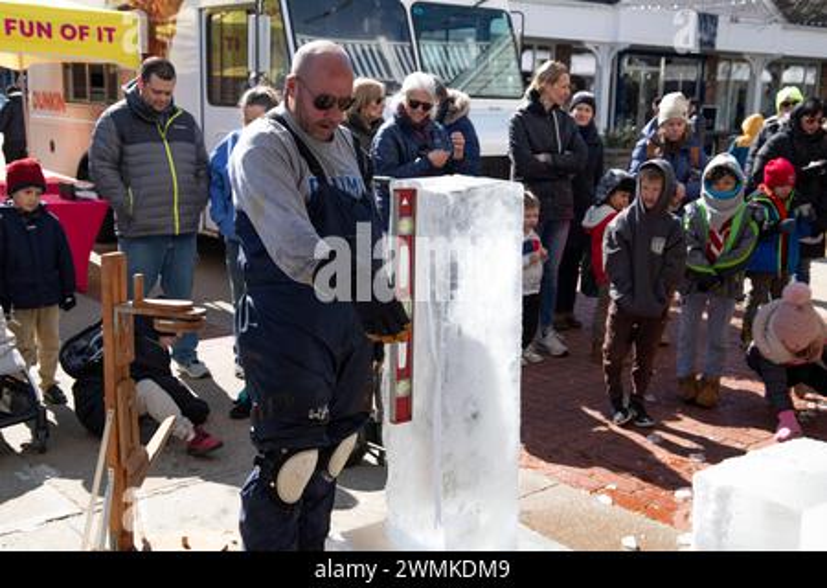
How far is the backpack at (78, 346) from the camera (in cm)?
472.9
